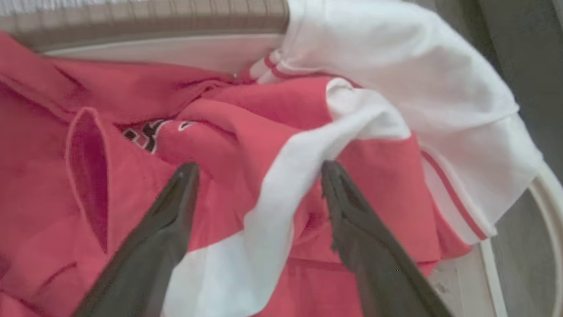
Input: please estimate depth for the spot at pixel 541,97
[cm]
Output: 26.1 centimeters
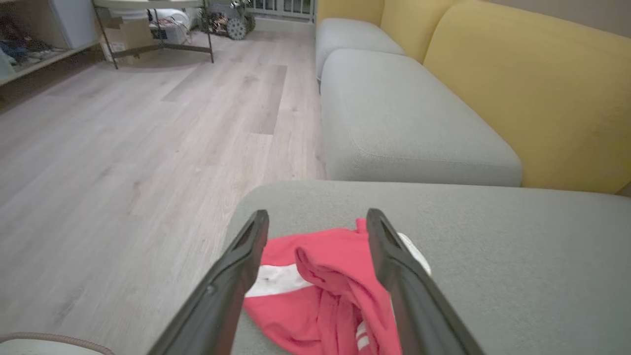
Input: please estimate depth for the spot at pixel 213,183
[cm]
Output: 103.0 centimeters
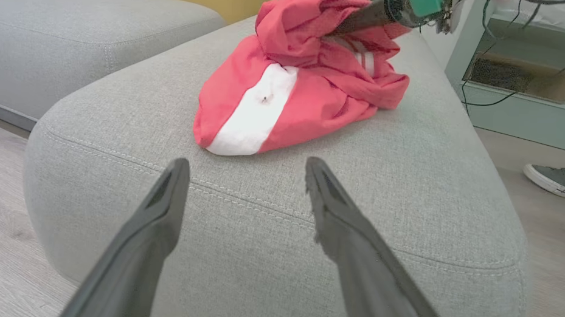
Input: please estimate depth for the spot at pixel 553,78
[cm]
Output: 118.5 centimeters
